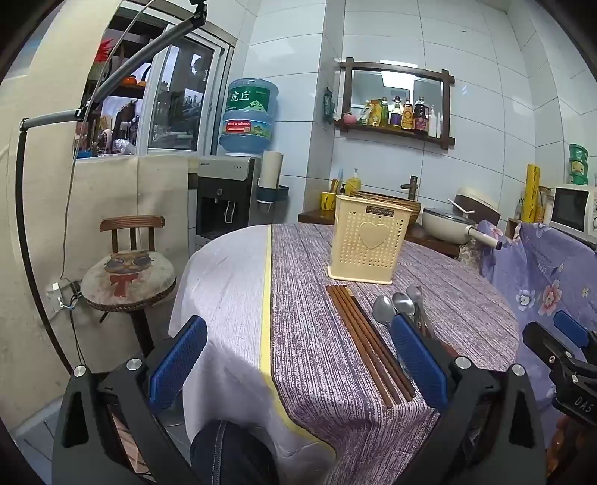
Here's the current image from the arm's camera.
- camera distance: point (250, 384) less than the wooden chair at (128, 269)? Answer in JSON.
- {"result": true}
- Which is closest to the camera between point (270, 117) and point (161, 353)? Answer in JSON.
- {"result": "point (161, 353)"}
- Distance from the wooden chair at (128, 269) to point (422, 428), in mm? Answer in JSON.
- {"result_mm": 748}
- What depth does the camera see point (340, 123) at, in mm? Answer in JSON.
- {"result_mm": 1250}
